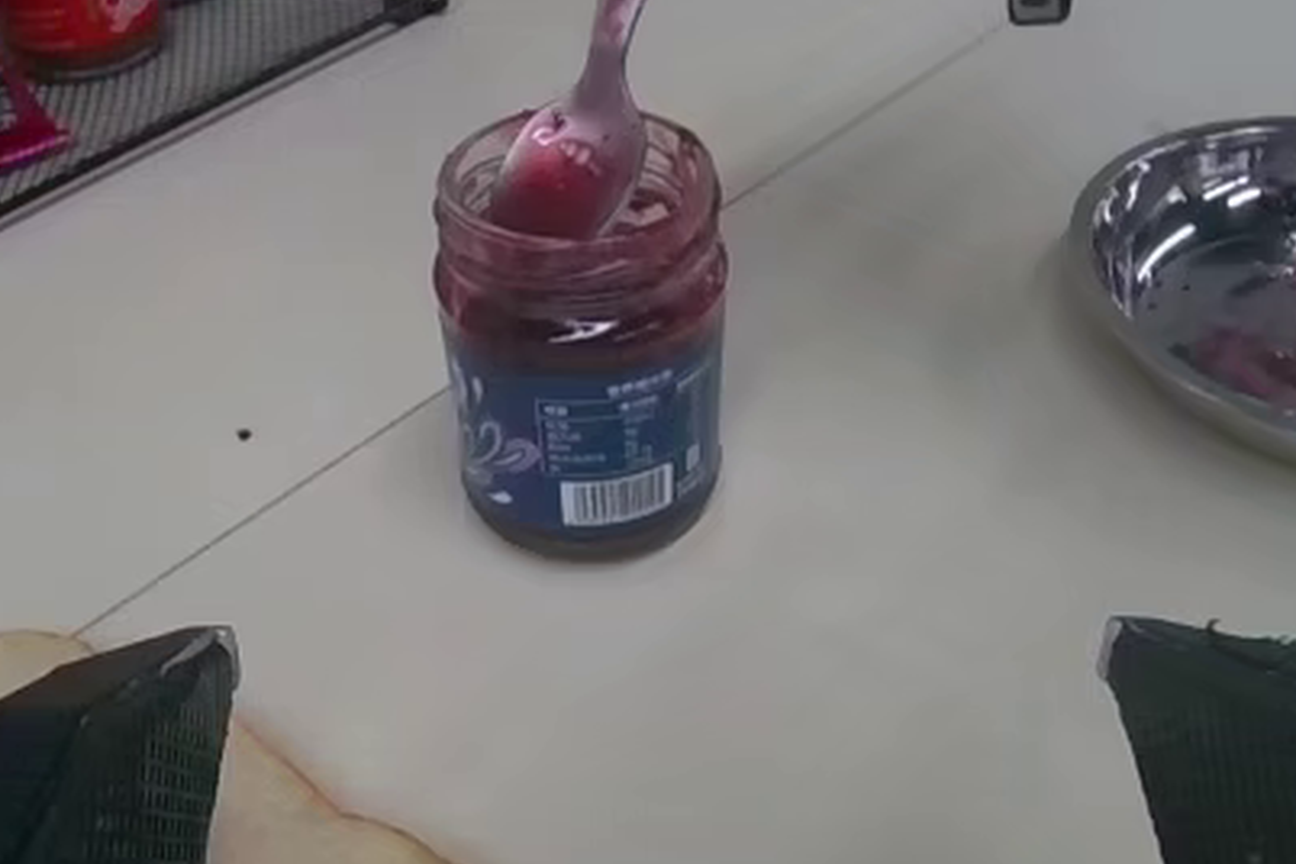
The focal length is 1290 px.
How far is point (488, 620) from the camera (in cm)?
27.1
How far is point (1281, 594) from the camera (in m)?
0.262
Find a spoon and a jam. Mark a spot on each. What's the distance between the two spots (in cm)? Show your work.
Spoon: at (575, 159), depth ≈ 23.2 cm
Jam: at (581, 346), depth ≈ 23.6 cm
Difference in the image plane ≈ 3.3 cm
Depth difference = 23.6 − 23.2 = 0.4 cm
Distance = √(difference in the image plane² + depth difference²) = √(3.3² + 0.4²) = 3.3 cm
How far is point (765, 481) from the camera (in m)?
0.294
